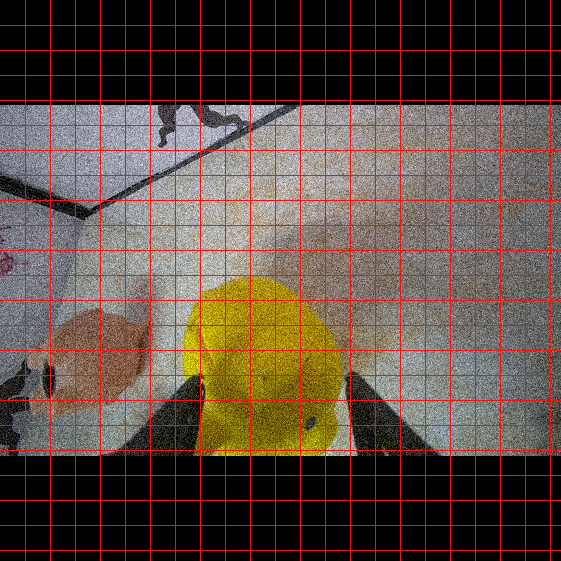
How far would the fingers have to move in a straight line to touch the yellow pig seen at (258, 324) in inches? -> 1.2 inches
